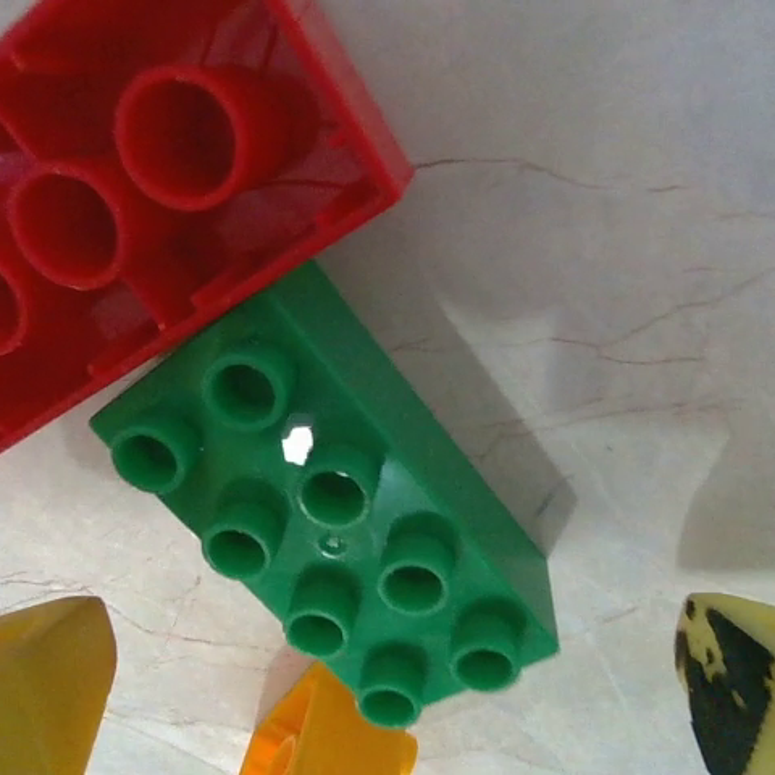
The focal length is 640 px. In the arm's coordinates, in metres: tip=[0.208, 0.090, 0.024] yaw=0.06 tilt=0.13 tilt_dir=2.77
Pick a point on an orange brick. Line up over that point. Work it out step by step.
Orange brick: at (333, 735)
Spot straight below the gripper: (393, 629)
Error right in the picture: about -0.011 m
Error up in the picture: about -0.025 m
Picture right, in the arm's axes = (cos(yaw), sin(yaw)) = (cos(0.06), sin(0.06)) = (0.998, 0.060)
Picture up, in the arm's axes = (-sin(yaw), cos(yaw)) = (-0.060, 0.998)
Move = error right * picture right + error up * picture up = -0.011 * (0.998, 0.060) + (-0.025) * (-0.060, 0.998) = (-0.009, -0.026) m
New position = tip + move = (0.208, 0.090) + (-0.009, -0.026) = (0.199, 0.064) m
Distance to move = sqrt((-0.009)^2 + (-0.026)^2) = 0.028 m
Already lined up (within 0.02 m)? 0.028 >= 0.02, so no
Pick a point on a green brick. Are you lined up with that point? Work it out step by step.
Green brick: at (326, 533)
Spot straight below the gripper: (393, 629)
Error right in the picture: about -0.008 m
Error up in the picture: about 0.020 m
Picture right, in the arm's axes = (cos(yaw), sin(yaw)) = (cos(0.06), sin(0.06)) = (0.998, 0.060)
Picture up, in the arm's axes = (-sin(yaw), cos(yaw)) = (-0.060, 0.998)
Move = error right * picture right + error up * picture up = -0.008 * (0.998, 0.060) + 0.020 * (-0.060, 0.998) = (-0.009, 0.019) m
New position = tip + move = (0.208, 0.090) + (-0.009, 0.019) = (0.199, 0.109) m
Distance to move = sqrt((-0.009)^2 + 0.019^2) = 0.021 m
Lined up (within 0.02 m)? 0.021 >= 0.02, so no
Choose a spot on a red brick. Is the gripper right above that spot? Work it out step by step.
Red brick: at (118, 210)
Spot straight below the gripper: (393, 629)
Error right in the picture: about -0.027 m
Error up in the picture: about 0.061 m
Picture right, in the arm's axes = (cos(yaw), sin(yaw)) = (cos(0.06), sin(0.06)) = (0.998, 0.060)
Picture up, in the arm's axes = (-sin(yaw), cos(yaw)) = (-0.060, 0.998)
Move = error right * picture right + error up * picture up = -0.027 * (0.998, 0.060) + 0.061 * (-0.060, 0.998) = (-0.031, 0.059) m
New position = tip + move = (0.208, 0.090) + (-0.031, 0.059) = (0.177, 0.149) m
Distance to move = sqrt((-0.031)^2 + 0.059^2) = 0.067 m
Lined up (within 0.02 m)? 0.067 >= 0.02, so no
